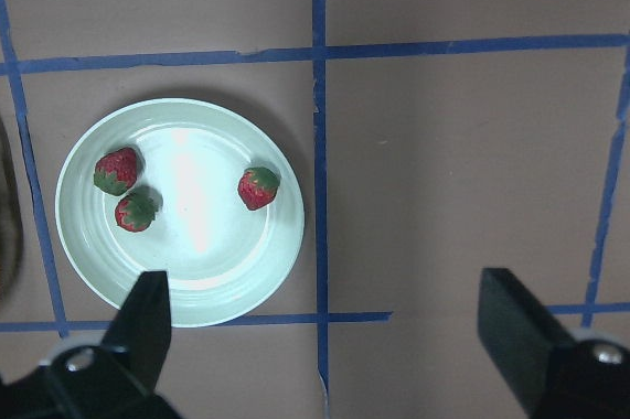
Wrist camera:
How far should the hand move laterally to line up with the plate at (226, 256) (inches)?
Should be 2.7 inches left.

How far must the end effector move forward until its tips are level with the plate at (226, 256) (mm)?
About 263 millimetres, forward only.

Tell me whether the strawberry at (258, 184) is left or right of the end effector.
From what I can see, left.

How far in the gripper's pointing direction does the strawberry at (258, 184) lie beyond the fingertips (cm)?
Approx. 23.2 centimetres.

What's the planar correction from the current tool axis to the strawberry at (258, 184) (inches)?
It's 1.5 inches left and 1.2 inches down in the gripper's frame.

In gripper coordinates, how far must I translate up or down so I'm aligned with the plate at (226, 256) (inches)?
The TCP, moving up or down in the tool frame to center on the plate at (226, 256), needs to go 4.0 inches down.

